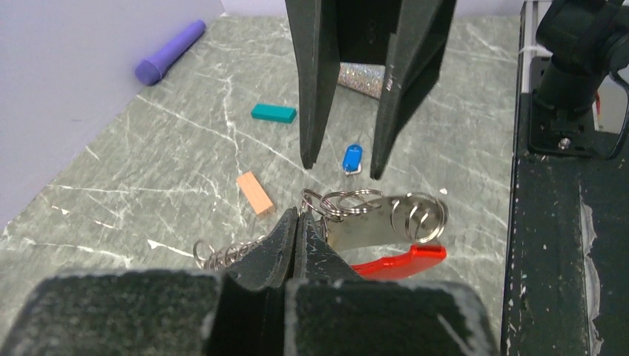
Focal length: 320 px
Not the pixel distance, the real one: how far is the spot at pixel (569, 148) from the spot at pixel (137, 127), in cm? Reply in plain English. In the real scene, the spot at pixel (569, 148) and the spot at pixel (137, 127) are separated by 68.4 cm, point to point.
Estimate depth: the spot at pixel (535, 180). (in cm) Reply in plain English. The camera is separated from the spot at pixel (535, 180) by 37.8 cm.
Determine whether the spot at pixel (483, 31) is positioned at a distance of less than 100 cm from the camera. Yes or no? yes
